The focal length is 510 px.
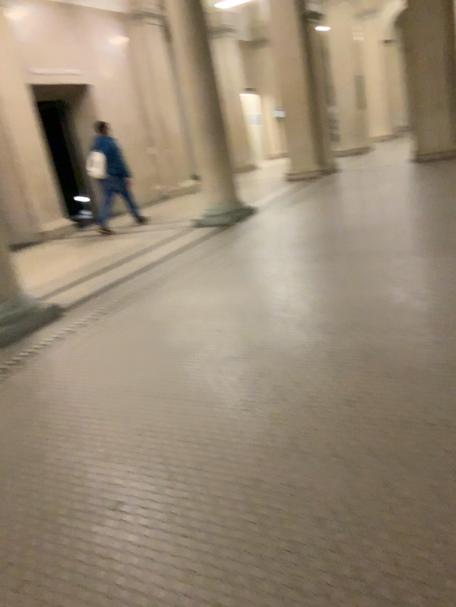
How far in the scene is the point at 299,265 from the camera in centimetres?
432

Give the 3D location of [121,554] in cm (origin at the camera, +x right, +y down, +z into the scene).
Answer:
(-34, 83, 162)

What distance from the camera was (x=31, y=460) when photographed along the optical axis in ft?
7.40

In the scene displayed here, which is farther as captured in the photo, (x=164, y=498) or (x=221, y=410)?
(x=221, y=410)

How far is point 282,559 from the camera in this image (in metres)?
1.50

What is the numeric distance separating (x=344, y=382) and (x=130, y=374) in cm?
122

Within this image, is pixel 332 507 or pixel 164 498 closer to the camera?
pixel 332 507

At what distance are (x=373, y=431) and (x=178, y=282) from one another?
2.81 m

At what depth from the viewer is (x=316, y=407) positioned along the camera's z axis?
2223 mm

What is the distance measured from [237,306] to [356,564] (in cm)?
234

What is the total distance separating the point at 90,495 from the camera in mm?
1935

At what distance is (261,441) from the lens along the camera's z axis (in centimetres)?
207

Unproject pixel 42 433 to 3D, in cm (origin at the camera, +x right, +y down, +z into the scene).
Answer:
(-89, 66, 245)

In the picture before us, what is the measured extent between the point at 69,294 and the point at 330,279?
7.91 feet

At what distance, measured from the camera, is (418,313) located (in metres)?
2.94

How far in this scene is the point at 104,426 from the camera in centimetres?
240

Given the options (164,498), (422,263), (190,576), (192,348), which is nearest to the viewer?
(190,576)

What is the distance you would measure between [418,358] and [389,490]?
93cm

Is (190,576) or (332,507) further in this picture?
(332,507)

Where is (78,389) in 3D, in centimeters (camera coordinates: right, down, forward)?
(-83, 52, 284)

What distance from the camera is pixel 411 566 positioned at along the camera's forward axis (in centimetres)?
139

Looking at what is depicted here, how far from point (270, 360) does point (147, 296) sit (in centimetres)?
182

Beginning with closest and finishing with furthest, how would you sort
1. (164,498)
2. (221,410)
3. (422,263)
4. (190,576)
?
(190,576) < (164,498) < (221,410) < (422,263)
